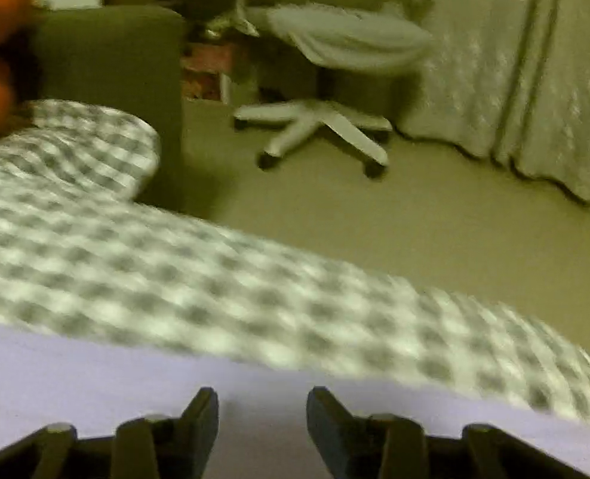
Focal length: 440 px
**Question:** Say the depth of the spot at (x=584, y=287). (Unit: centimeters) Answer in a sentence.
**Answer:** The range from the camera to the spot at (x=584, y=287) is 105.1 centimeters.

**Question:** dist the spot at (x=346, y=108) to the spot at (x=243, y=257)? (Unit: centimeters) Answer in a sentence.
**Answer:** From the spot at (x=346, y=108) to the spot at (x=243, y=257) it is 128.2 centimeters.

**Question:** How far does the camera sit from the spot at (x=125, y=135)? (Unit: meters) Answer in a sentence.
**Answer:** From the viewpoint of this photo, the spot at (x=125, y=135) is 0.511 meters away.

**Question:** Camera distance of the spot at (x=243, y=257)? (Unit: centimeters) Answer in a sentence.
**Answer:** The spot at (x=243, y=257) is at a depth of 31.2 centimeters.

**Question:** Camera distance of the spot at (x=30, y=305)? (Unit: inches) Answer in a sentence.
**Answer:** From where the picture was taken, the spot at (x=30, y=305) is about 9.5 inches away.

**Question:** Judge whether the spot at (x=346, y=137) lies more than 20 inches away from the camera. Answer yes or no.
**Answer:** yes

